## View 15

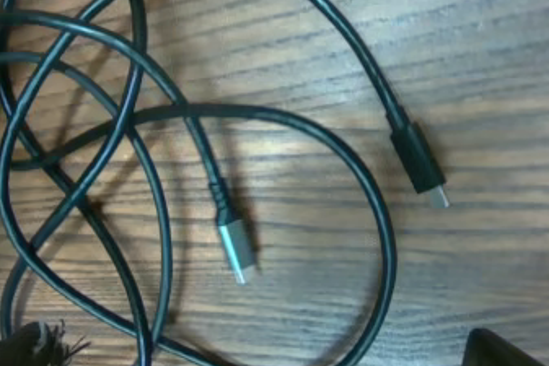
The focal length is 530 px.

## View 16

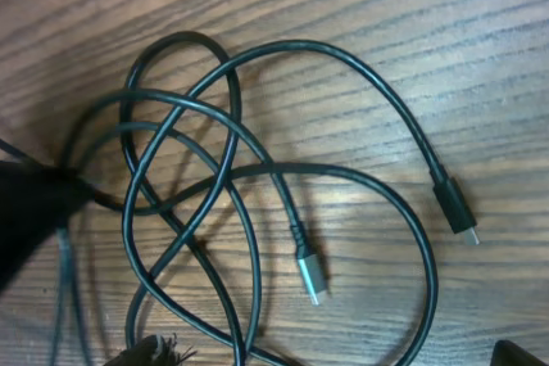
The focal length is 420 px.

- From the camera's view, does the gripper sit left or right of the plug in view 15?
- left
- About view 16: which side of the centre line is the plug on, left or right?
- right
